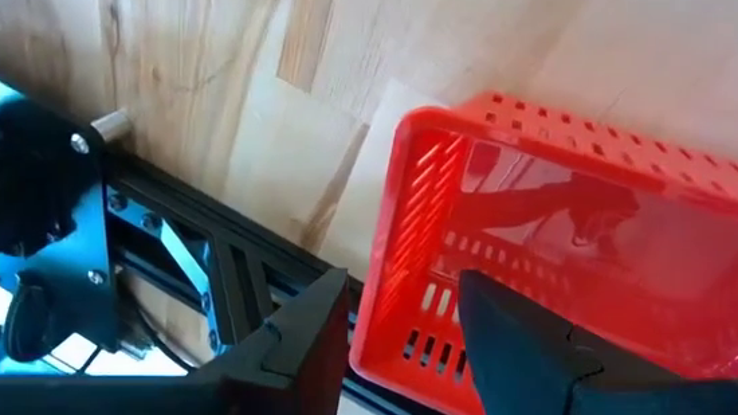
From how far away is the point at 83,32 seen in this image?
0.219m

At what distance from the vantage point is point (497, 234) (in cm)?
18.9

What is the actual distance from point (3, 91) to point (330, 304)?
229 mm

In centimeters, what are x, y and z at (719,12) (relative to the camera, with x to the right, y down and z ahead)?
(10.4, -5.8, 12.8)

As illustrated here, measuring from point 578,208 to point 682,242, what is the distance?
0.039 metres

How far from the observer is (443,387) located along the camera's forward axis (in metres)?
0.179

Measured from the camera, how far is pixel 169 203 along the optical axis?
0.230m

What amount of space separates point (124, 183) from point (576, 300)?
9.08 inches

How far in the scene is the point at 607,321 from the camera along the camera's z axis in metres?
0.190

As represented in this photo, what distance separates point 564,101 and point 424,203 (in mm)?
64

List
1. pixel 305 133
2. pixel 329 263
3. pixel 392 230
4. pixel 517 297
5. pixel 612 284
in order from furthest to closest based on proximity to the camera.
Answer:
pixel 329 263
pixel 305 133
pixel 612 284
pixel 392 230
pixel 517 297

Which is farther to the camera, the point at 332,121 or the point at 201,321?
the point at 201,321

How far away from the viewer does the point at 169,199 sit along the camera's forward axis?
23.3 centimetres

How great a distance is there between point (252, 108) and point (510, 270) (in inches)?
5.61

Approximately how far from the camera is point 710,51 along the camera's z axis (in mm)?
134

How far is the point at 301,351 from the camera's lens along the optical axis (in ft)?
0.210

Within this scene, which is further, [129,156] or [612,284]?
[129,156]

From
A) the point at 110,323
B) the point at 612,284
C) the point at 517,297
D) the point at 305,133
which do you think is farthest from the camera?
the point at 110,323

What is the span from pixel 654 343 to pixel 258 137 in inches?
8.11

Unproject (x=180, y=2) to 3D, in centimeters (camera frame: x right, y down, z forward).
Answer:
(-8.3, -9.0, 19.1)

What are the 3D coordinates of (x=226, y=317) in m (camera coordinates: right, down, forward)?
(-0.063, 0.049, 0.192)

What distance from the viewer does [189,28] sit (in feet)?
0.646

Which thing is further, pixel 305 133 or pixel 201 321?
pixel 201 321
